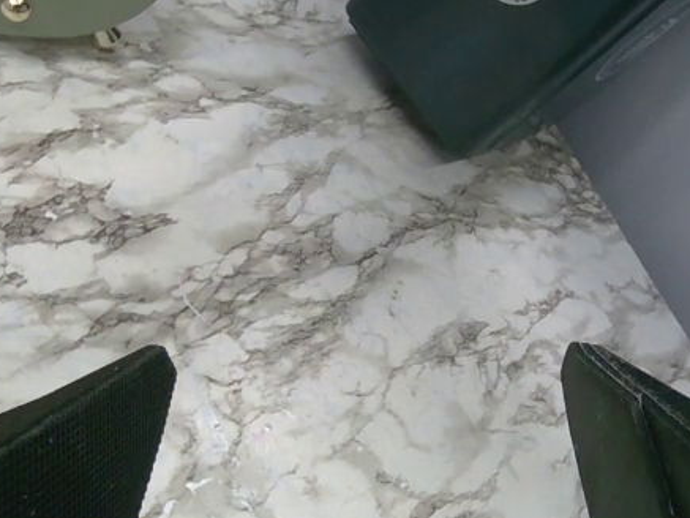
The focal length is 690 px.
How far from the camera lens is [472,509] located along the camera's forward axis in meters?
0.553

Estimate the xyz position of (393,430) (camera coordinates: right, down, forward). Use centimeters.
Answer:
(4.1, 14.1, 55.8)

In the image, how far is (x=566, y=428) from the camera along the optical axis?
2.106 ft

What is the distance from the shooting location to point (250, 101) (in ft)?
2.189

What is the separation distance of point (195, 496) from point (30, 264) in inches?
7.78

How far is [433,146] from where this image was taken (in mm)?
759

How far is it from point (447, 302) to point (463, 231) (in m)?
0.097

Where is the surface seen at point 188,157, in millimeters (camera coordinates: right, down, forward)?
(-133, -87, 602)

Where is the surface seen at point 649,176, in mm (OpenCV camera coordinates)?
(392, -107, 852)

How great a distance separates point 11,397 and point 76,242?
0.406 ft

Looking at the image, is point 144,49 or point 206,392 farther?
point 144,49

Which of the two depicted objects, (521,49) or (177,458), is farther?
(521,49)

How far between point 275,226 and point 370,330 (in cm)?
12.3

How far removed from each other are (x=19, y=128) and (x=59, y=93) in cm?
4.9

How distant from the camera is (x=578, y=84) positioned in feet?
2.065

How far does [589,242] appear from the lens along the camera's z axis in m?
0.806

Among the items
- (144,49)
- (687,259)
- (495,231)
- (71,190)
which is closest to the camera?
(71,190)

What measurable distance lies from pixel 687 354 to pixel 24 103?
0.740m

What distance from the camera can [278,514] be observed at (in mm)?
483

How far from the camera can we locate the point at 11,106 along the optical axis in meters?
0.549

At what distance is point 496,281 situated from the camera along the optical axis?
2.294 ft

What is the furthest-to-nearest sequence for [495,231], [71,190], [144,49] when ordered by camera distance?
[495,231] > [144,49] > [71,190]
